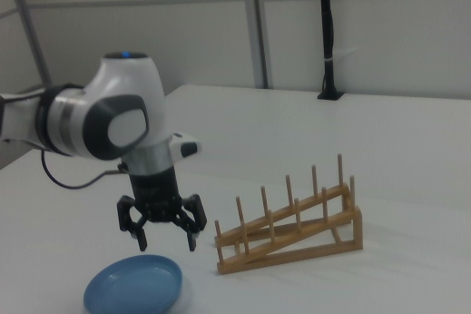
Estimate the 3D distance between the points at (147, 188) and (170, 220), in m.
0.084
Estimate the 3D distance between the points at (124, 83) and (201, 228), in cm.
27.9
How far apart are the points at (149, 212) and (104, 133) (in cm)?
21.5
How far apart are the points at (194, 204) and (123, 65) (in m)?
0.253
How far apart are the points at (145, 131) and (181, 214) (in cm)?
19.6
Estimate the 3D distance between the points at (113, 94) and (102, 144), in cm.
7.4
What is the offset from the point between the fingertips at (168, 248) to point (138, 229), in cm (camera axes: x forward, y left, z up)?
-2.7, 4.8, 3.5
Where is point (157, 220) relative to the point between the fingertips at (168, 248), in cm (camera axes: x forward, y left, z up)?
-4.1, 1.3, 5.0
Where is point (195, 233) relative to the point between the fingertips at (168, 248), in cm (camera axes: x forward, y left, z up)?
-3.0, -5.2, 2.7
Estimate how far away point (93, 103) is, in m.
0.744
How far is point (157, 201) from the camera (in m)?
0.897
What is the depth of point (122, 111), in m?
0.758
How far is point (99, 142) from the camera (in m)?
0.748
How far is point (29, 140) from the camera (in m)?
0.798
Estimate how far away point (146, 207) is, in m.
0.935
